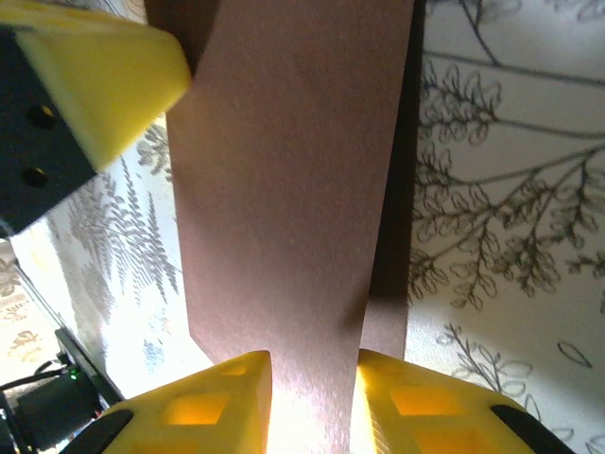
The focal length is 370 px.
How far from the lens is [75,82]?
8.5 centimetres

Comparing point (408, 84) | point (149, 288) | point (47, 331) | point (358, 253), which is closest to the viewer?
point (408, 84)

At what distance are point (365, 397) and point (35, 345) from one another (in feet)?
2.572

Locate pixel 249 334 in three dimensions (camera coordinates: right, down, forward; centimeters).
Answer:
(-2.1, 4.1, 14.0)

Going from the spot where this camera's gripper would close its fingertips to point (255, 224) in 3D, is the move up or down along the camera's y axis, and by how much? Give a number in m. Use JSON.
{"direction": "up", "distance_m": 0.036}

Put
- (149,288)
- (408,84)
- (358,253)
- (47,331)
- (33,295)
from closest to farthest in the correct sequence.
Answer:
(408,84) < (358,253) < (149,288) < (33,295) < (47,331)

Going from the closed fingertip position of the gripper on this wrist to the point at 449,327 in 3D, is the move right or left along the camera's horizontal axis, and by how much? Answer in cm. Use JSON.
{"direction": "right", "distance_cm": 3.0}

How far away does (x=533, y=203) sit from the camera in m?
0.061

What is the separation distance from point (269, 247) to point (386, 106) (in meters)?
0.057

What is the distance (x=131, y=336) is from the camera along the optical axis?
0.255 m

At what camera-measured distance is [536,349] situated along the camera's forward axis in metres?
0.069

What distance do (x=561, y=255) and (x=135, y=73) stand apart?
0.343 feet

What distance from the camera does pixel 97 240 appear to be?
236 mm

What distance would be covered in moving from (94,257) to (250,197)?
19.8cm

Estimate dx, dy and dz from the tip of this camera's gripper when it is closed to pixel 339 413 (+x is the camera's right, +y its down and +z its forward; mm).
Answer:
(10, 23, 23)

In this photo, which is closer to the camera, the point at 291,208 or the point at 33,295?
the point at 291,208

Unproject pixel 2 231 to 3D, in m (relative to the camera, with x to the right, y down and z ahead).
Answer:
(-0.085, 0.001, 0.103)

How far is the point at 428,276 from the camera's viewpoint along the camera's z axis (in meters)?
0.080

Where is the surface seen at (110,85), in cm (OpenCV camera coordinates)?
(-4.9, -3.5, 9.2)

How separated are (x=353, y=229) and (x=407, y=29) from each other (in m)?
0.043

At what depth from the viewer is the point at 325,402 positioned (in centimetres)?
11.9

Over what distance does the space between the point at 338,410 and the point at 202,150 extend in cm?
9.4

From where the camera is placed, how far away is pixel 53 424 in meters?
0.360

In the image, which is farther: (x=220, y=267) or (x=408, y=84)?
(x=220, y=267)

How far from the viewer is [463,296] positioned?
2.97 inches

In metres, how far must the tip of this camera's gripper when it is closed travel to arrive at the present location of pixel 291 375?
0.039

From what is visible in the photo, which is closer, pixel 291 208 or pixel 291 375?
pixel 291 208
